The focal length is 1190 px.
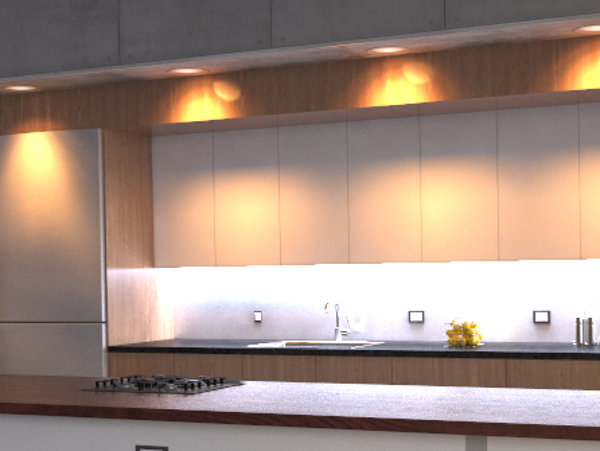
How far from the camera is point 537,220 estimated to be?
6972mm

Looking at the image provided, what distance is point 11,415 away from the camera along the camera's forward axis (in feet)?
17.4

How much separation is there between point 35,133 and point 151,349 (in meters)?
1.63

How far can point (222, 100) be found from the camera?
7.30 meters

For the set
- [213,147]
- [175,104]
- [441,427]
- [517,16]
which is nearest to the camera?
[441,427]

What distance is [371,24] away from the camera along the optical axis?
20.8ft

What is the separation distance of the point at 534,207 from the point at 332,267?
1.47m

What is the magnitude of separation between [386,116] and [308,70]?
60 centimetres

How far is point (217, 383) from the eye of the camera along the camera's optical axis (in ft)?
19.0

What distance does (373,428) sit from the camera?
14.4 ft

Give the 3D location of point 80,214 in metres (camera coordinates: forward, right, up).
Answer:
(7.68, -1.41, 0.07)

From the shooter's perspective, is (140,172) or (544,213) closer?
(544,213)

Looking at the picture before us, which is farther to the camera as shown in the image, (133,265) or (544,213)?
(133,265)

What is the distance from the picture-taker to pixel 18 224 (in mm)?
7886

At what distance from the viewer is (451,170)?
23.7 feet

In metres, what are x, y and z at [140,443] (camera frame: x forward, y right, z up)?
(5.00, -0.67, -0.92)

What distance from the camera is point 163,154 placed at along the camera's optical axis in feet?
26.6

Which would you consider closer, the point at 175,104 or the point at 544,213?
the point at 544,213

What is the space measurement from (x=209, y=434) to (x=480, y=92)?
2715 millimetres

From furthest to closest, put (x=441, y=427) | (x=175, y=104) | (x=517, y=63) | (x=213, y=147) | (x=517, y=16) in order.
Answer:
(x=213, y=147) → (x=175, y=104) → (x=517, y=63) → (x=517, y=16) → (x=441, y=427)

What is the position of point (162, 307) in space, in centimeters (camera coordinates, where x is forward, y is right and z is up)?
(821, -95, -57)

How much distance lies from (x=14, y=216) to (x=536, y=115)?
11.3 feet

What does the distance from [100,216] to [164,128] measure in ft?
2.30
